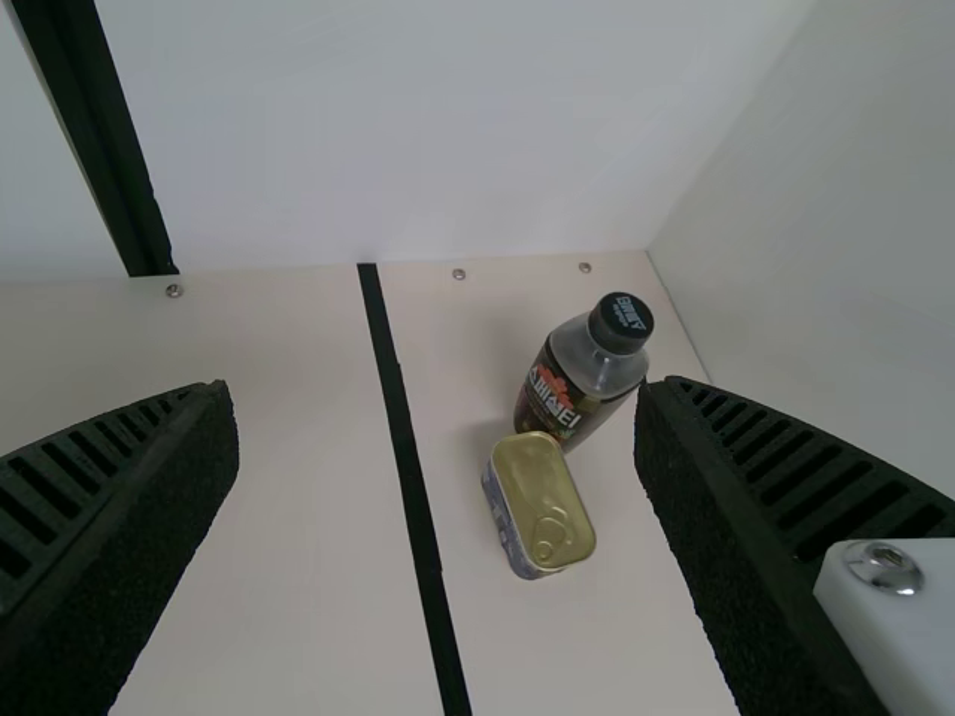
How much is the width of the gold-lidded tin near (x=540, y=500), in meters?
0.064 meters
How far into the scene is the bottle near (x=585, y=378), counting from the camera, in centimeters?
39.5 centimeters
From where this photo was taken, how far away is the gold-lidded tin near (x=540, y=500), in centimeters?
42.2 centimeters
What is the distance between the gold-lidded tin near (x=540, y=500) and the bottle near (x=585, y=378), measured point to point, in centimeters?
9.7 centimeters
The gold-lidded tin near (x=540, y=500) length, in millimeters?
101 millimeters
